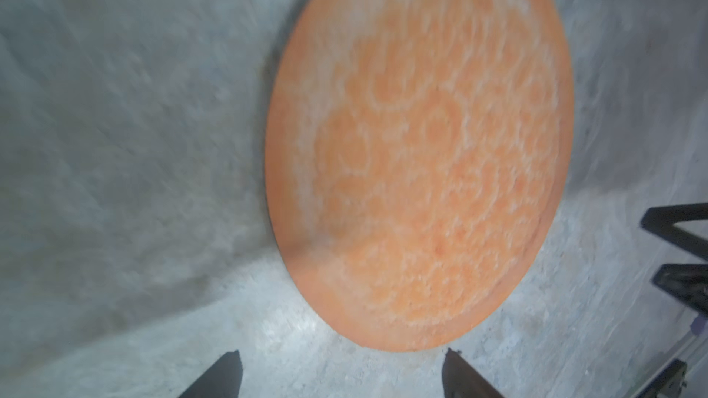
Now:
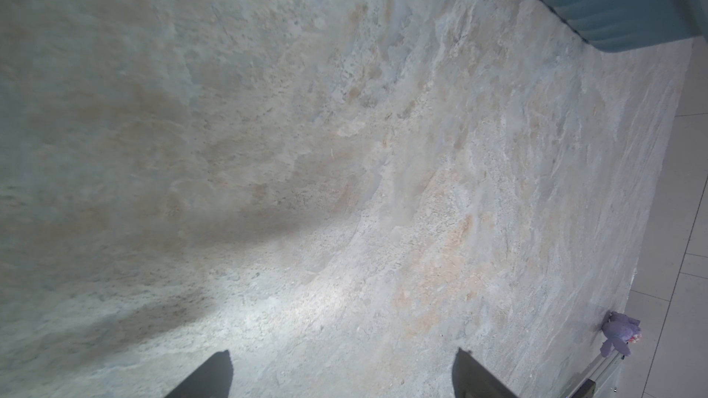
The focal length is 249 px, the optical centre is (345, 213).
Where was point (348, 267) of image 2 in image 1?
[318, 324]
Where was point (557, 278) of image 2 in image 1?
[612, 262]
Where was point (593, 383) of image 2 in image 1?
[683, 364]
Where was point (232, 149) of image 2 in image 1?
[153, 252]
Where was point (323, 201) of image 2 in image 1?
[271, 270]
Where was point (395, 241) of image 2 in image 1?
[371, 284]
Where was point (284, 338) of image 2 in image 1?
out of view
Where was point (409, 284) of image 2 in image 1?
[399, 321]
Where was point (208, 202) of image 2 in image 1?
[143, 308]
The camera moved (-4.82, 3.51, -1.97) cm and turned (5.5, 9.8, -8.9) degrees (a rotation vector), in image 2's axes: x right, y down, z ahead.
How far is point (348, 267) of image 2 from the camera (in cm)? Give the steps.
Same point in image 1: (318, 324)
Lens distortion: small
With the camera's turn undone = (318, 324) rotated by (-5.5, -9.8, 8.9) degrees = (251, 350)
Shift in x = 251 - 348 = -97 px
Pixels from centre = 251 - 345 = -94 px
Depth = (focal length · move right - pixels from centre · move ahead) / shift = (249 · (-4.82) - (-94) · (-1.97)) / (-97) = (-1200.18 - 185.18) / (-97) = -1385.36 / (-97) = 14.3 cm
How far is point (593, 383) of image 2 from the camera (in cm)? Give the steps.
Same point in image 1: (683, 364)
Lens distortion: small, but non-square pixels can throw off triangulation
Depth ≈ 44.5 cm
